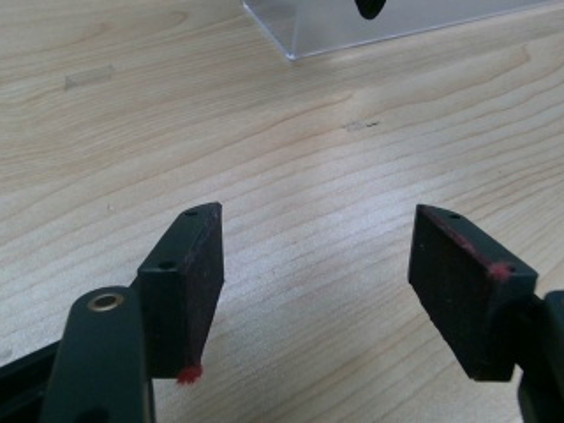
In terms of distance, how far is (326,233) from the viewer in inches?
5.56

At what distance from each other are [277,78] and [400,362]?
0.139 metres

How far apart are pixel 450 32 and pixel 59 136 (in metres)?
0.225

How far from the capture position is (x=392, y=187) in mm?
157

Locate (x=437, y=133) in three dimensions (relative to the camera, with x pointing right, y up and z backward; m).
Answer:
(0.074, 0.037, -0.180)

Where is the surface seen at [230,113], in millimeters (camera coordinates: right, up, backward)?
(-23, 44, -170)

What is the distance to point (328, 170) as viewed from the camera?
15.9cm

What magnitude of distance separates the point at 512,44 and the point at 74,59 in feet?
0.819

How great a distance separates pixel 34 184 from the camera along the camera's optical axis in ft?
0.453

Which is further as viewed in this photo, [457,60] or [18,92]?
[457,60]

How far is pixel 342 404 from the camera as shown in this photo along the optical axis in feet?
0.358

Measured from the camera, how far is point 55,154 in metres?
0.146

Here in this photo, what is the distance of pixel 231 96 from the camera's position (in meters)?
0.177

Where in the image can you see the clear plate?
(365, 27)

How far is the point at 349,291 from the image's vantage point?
129 mm

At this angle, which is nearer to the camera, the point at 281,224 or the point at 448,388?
the point at 448,388

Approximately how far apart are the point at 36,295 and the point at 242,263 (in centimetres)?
6.4

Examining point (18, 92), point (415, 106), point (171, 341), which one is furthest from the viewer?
point (415, 106)
